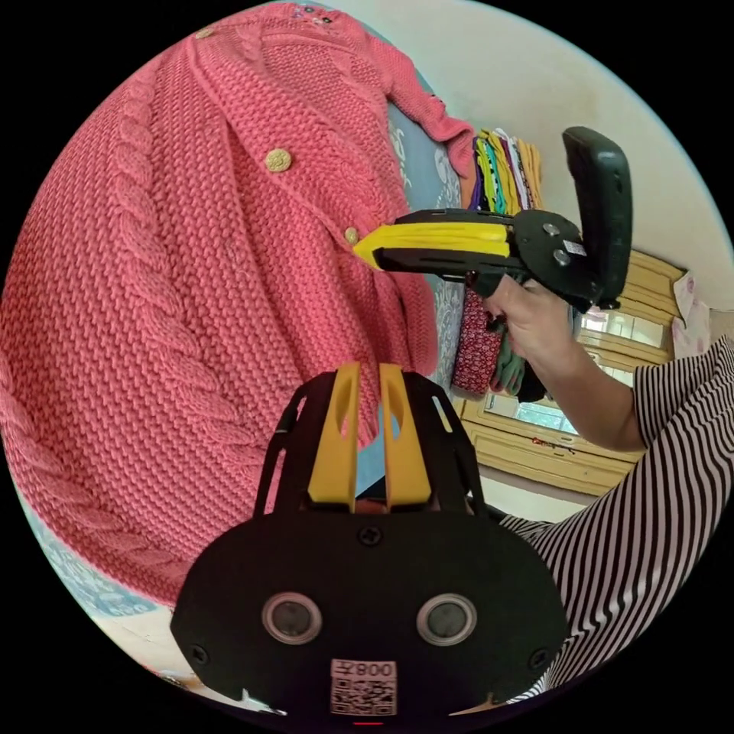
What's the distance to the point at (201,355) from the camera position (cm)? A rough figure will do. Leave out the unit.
11
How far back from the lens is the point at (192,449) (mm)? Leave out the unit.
110
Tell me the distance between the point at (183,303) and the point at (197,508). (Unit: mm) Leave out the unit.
146
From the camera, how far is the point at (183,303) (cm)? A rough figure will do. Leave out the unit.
9
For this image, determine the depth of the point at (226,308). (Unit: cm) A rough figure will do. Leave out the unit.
12
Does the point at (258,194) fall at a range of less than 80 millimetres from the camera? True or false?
false
